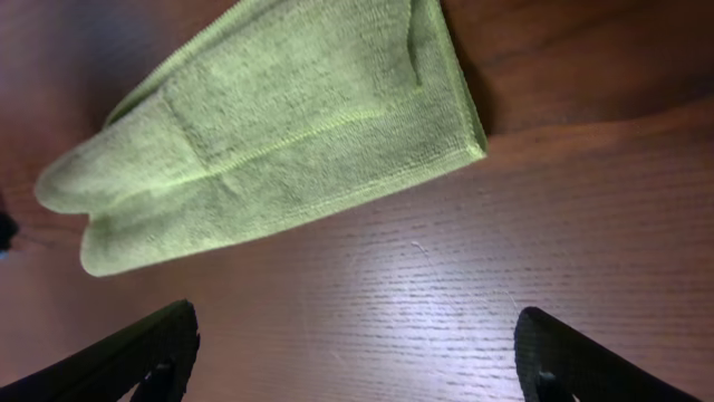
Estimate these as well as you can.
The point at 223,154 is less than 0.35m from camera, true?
Yes
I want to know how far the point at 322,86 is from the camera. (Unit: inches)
The range from the camera to the point at 322,86 is 6.8in.
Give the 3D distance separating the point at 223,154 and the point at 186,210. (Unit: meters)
The direct distance between the point at 223,154 and the point at 186,210 works out to 0.049m.
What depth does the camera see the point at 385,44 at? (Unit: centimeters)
Looking through the camera, the point at 385,44 is about 15.1cm away.
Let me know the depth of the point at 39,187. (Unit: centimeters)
The distance from the camera to the point at 39,187 is 26.2cm.
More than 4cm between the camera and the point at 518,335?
Yes
